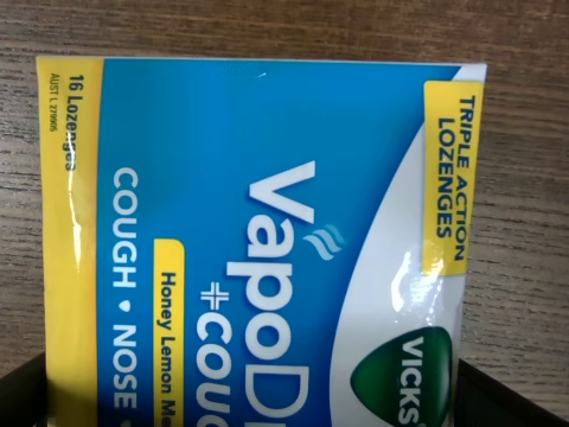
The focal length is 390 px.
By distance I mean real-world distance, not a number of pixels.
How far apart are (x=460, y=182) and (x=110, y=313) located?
6.4 cm

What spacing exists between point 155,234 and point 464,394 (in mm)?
62

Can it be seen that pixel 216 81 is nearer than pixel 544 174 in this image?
Yes

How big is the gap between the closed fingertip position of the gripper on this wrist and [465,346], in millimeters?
58

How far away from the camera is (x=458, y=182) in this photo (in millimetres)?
67

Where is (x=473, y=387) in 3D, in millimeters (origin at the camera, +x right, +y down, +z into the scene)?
(33, 31, 70)

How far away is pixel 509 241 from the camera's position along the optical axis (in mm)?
105

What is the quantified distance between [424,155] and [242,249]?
0.034 m

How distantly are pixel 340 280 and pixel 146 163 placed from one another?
0.126 ft

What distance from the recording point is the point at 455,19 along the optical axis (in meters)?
0.098

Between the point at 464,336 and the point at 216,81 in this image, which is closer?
the point at 216,81

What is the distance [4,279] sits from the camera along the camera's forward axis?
0.315 ft

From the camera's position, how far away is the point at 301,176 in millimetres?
65

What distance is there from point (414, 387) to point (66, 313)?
2.44 inches

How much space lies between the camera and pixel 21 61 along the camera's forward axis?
3.56 inches

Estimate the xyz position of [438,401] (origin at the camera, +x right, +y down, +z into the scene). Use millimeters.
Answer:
(27, 33, 69)

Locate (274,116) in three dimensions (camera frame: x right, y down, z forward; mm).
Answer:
(-2, -16, 63)

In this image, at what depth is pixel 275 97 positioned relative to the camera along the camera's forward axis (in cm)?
6.3

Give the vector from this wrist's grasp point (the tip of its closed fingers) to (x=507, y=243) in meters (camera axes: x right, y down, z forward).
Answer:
(0.066, -0.027, 0.011)

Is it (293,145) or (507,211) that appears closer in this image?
(293,145)

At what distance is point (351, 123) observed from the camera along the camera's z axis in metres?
0.064

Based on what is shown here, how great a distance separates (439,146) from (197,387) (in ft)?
0.191

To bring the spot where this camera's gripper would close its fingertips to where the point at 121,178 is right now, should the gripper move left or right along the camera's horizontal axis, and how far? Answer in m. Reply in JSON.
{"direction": "left", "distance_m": 0.020}

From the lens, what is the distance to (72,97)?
0.200 ft
